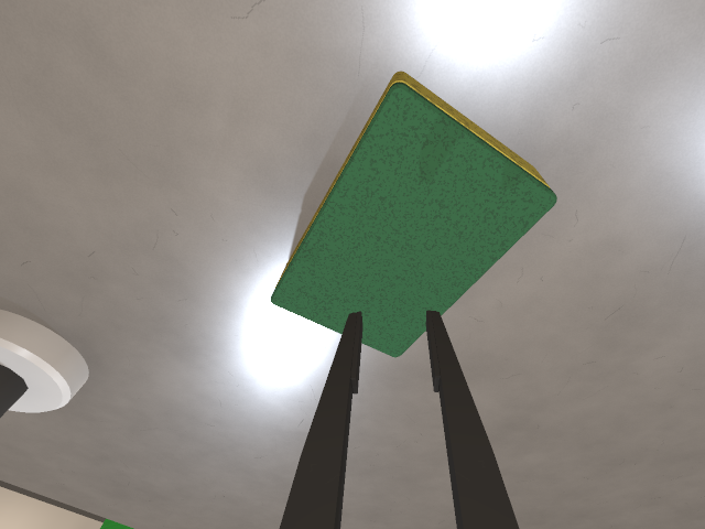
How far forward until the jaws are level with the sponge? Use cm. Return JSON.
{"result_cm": 2.7}

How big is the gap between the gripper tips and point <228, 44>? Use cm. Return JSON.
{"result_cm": 11.9}

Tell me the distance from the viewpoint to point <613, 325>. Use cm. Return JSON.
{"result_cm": 20.9}

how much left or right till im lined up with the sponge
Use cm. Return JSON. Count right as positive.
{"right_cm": 0.7}

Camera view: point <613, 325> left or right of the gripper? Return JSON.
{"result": "right"}

